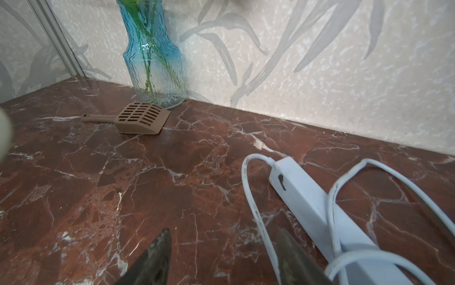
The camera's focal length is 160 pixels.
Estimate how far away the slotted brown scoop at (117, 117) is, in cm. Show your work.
Physical size ≈ 19.3 cm
Edge pixels: (82, 116), (166, 119)
Size in the image = sqrt((166 - 82)^2 + (119 - 116)^2) = 84 px
Distance from the camera = focal length * physical size / size in the image = 160 * 19.3 / 84 = 36.8 cm
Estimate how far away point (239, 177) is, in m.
0.26
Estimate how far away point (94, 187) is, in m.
0.24
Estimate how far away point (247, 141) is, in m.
0.32
